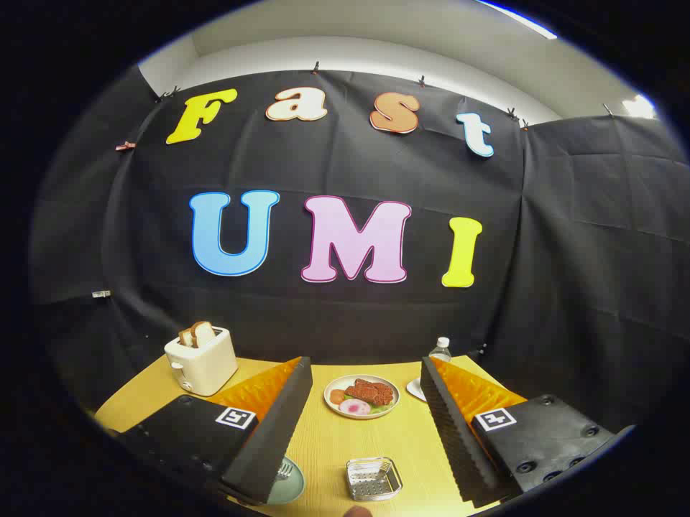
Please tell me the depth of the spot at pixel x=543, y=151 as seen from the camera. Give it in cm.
Approximately 74 centimeters
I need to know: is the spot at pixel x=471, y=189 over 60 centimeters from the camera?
Yes
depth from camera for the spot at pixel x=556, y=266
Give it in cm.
Approximately 70 centimeters
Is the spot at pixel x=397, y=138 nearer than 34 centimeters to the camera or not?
No
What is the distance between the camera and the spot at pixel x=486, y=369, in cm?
Approximately 92 centimeters
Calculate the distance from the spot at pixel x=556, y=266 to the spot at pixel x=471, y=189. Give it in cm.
Approximately 54 centimeters
